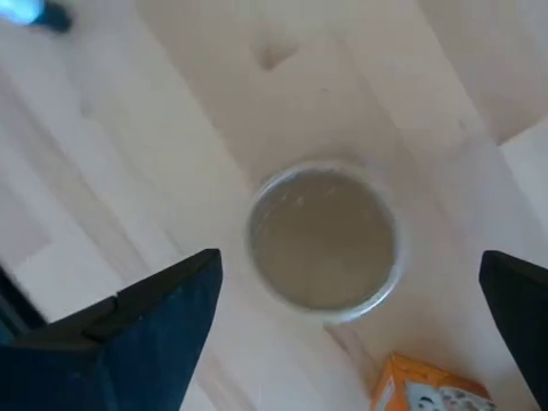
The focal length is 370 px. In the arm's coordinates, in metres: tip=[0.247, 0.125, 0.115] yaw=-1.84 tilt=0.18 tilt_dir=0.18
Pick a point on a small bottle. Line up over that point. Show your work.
Small bottle: pixel (43, 17)
Spot straight below the gripper: (355, 248)
Error right in the image: about -0.175 m
Error up in the image: about 0.100 m
Image right, in the arm's axes = (cos(yaw), sin(yaw)) = (cos(-1.84), sin(-1.84)) = (-0.266, -0.964)
Image up, in the arm's axes = (-sin(yaw), cos(yaw)) = (0.964, -0.266)
Move = error right * image right + error up * image up = -0.175 * (-0.266, -0.964) + 0.100 * (0.964, -0.266) = (0.143, 0.142) m
New position = tip + move = (0.247, 0.125) + (0.143, 0.142) = (0.390, 0.267) m
Length of the move = sqrt(0.143^2 + 0.142^2) = 0.202 m
Lined up before moving (within 0.02 m)? 0.202 >= 0.02, so no
